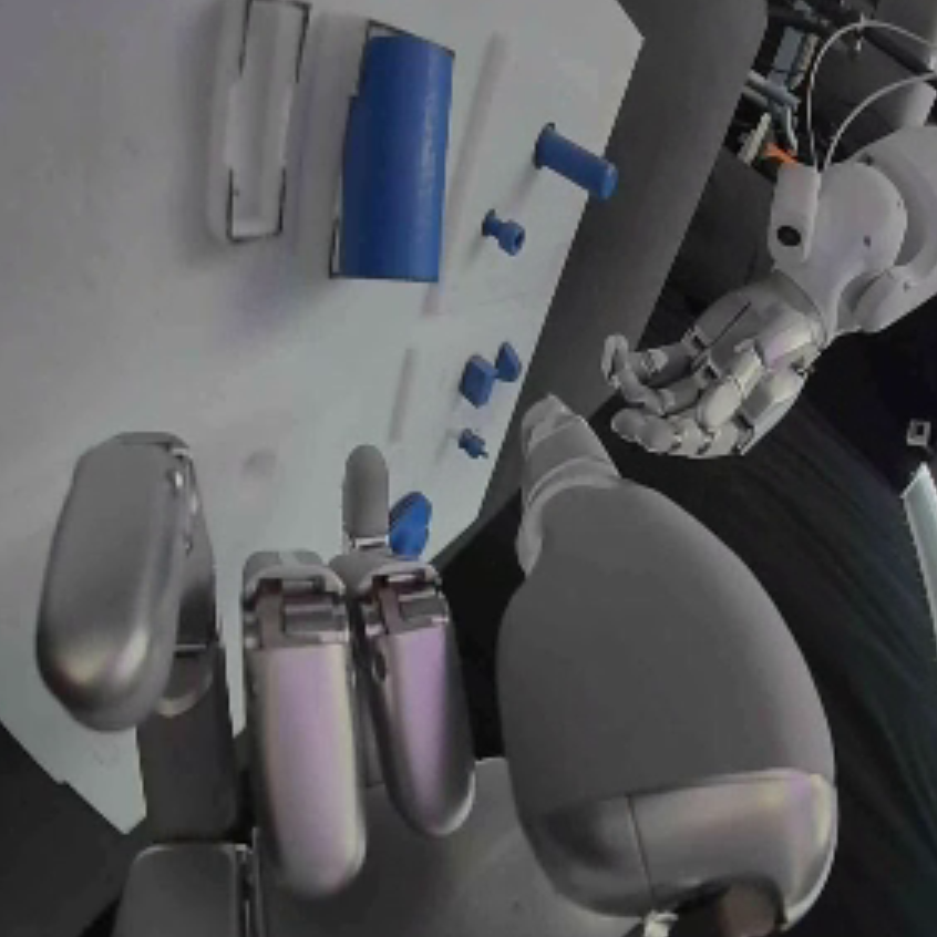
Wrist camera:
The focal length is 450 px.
longest side of the block = 5.9 cm
the block camera depth = 11.3 cm
